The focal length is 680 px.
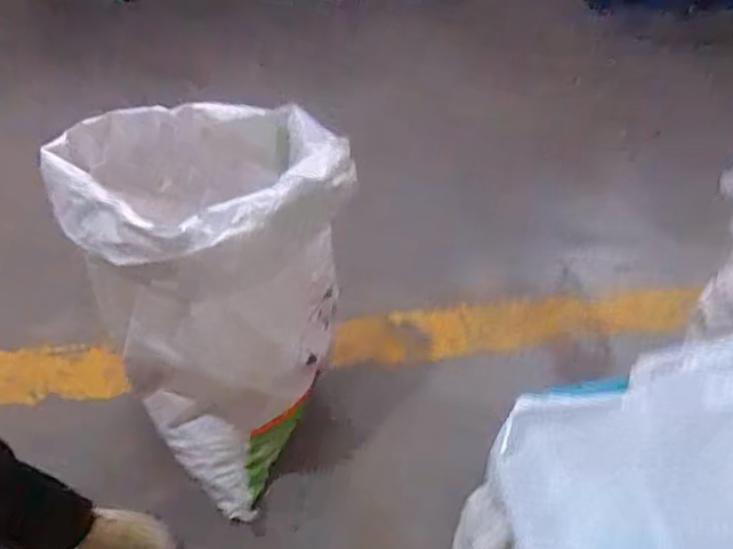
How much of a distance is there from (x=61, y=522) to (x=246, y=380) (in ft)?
1.07

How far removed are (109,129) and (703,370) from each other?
85.1cm

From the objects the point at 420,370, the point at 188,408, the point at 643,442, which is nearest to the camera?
the point at 643,442

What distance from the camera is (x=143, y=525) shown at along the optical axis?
93.9cm

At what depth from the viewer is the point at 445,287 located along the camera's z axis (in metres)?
1.95

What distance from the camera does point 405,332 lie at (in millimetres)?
1339

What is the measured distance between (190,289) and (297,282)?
0.658 ft

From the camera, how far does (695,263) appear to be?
165.3cm

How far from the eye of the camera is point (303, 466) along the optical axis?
1083 mm

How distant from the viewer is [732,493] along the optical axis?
82.8 centimetres

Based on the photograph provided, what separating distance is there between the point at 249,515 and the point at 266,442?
0.368 feet

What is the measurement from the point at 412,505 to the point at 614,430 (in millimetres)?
332

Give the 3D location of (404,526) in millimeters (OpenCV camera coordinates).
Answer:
(56, 397, 1041)

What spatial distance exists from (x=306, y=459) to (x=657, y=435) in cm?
52.3

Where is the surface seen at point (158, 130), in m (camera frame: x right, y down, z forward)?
(-0.293, -0.197, 0.942)

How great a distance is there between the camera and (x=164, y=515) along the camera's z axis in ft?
3.46

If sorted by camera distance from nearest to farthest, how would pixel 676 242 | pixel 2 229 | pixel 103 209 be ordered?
pixel 103 209 < pixel 2 229 < pixel 676 242

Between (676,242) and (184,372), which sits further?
(676,242)

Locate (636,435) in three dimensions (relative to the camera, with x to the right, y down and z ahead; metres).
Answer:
(0.349, 0.213, 0.894)

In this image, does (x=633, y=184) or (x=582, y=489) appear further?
(x=633, y=184)

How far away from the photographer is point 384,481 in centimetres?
106.9

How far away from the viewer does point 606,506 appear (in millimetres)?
889

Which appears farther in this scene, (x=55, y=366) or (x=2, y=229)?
(x=2, y=229)
